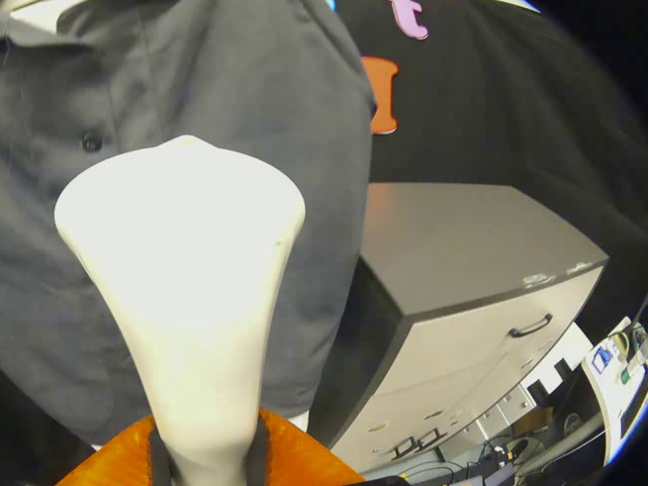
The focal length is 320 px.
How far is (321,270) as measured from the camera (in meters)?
0.296

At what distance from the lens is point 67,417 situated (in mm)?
240

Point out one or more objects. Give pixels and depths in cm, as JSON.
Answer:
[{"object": "dark grey polo shirt", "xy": [181, 82], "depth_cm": 19.7}, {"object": "grey drawer cabinet", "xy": [458, 300], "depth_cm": 31.2}, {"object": "white garment steamer", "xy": [181, 250], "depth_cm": 10.0}]

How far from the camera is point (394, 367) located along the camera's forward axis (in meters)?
0.323

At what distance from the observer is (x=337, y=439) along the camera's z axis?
435 millimetres

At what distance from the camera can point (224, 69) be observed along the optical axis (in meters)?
0.208

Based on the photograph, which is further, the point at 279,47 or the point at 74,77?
the point at 279,47

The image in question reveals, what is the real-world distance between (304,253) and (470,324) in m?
0.207

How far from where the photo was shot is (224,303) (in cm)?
10.2

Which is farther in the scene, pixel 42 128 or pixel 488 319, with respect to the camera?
pixel 488 319

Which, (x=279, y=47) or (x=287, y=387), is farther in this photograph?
(x=287, y=387)

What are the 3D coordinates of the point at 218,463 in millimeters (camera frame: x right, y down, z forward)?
(-32, 94, 90)

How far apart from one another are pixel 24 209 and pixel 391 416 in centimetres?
55.7

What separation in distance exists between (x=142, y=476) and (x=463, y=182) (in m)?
1.613

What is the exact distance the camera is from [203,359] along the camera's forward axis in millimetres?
96

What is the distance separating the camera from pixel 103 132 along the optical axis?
182mm

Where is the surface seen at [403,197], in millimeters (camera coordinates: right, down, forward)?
(137, -88, 533)

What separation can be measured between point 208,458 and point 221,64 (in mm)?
278
